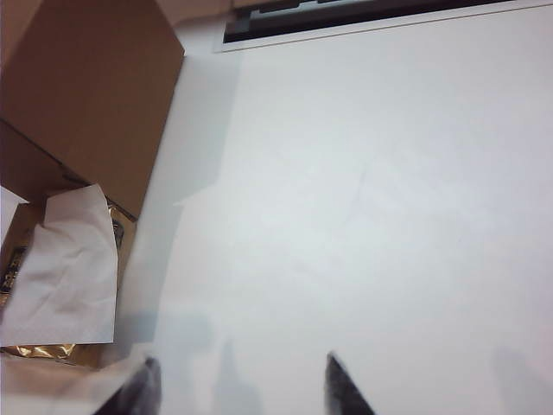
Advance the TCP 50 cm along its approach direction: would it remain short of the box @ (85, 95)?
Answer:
no
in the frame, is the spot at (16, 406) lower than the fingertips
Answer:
yes
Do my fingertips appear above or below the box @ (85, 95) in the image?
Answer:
below
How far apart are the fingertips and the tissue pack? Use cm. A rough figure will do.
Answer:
28
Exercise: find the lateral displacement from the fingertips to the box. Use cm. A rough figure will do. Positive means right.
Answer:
-16
